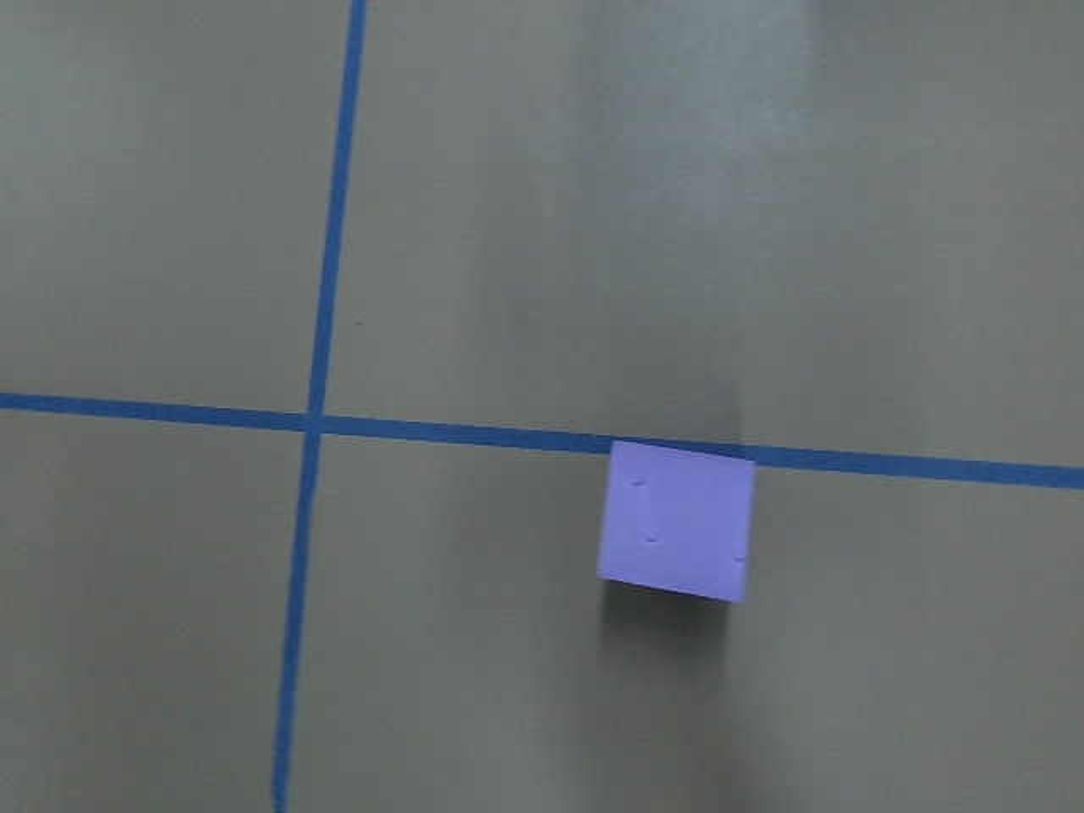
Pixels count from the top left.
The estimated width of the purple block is 0.062 m.
